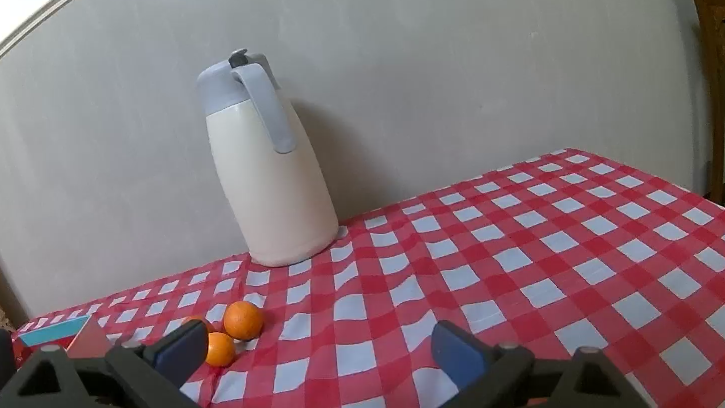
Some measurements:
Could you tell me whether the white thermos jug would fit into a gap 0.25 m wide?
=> Yes.
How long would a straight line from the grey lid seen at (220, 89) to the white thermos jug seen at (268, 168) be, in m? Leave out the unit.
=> 0.111
